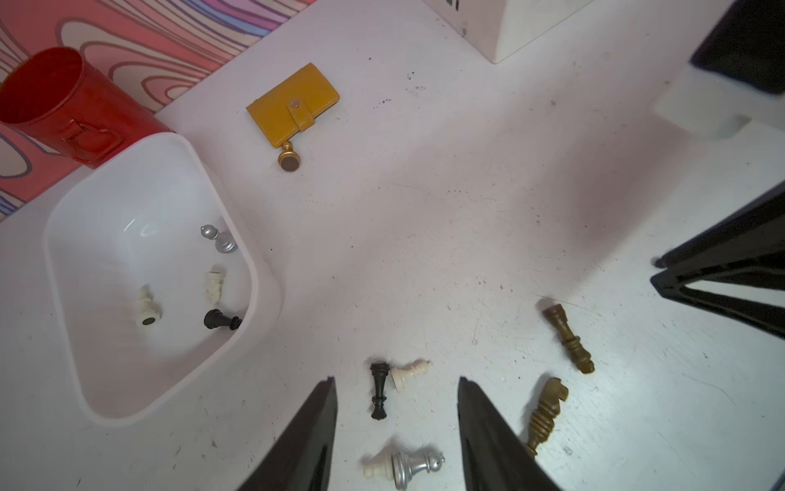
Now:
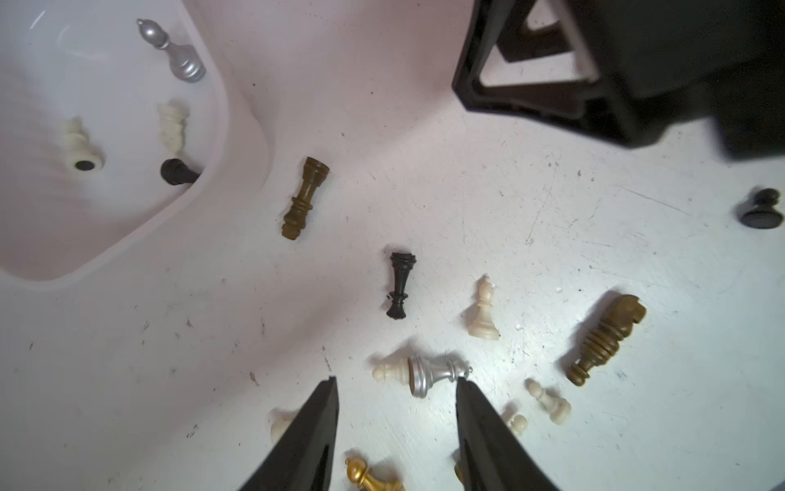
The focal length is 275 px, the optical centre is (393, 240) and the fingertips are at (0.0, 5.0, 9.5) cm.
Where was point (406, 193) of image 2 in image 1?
[380, 314]
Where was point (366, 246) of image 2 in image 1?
[353, 360]
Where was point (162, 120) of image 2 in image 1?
[207, 282]
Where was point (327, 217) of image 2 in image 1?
[323, 340]
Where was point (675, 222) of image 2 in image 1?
[577, 315]
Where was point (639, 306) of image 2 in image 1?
[562, 386]
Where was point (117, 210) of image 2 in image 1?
[168, 353]
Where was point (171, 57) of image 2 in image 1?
[217, 241]
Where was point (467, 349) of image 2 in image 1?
[440, 441]
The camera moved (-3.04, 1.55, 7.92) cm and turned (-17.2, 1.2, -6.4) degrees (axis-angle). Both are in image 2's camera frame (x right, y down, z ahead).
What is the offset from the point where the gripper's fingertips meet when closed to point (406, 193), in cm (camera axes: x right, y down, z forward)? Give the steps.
In image 1: (380, 314)
Lens distortion: small, but non-square pixels can throw off triangulation
Estimated depth ≈ 19.6 cm
Right of the camera ≈ 0.9 cm
Down from the camera ≈ -3.2 cm
From the fingertips = (right, down, depth) - fingertips = (0.9, -3.2, 19.6) - (0.0, 5.0, 9.5) = (0.9, -8.2, 10.1) cm
Would closing now pinch that exact spot? no
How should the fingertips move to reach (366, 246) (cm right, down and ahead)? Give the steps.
In image 1: (353, 360)
Lens distortion: small
Without the rotation = (353, 360) rotated by (17.2, -1.2, 6.4) degrees = (343, 266)
Parallax in x = 343 - 366 = -23 px
Pixels from centre = 343 - 393 = -50 px
Depth = (focal length * move right - pixels from centre * move ahead) / parallax = (275 * (-3.04) - (-50) * 7.92) / (-23) = (-836 - (-396)) / (-23) = -440 / (-23) = 19.1 cm
Right of the camera = (x - centre x) * depth / focal length = (366 - 393) * 19.1 / 275 = -1.9 cm
Down from the camera = (y - centre y) * depth / focal length = (246 - 240) * 19.1 / 275 = 0.4 cm
From the fingertips = (right, down, depth) - fingertips = (-1.9, 0.4, 19.1) - (0.0, 5.0, 9.5) = (-1.9, -4.6, 9.6) cm
Would closing now pinch that exact spot? no
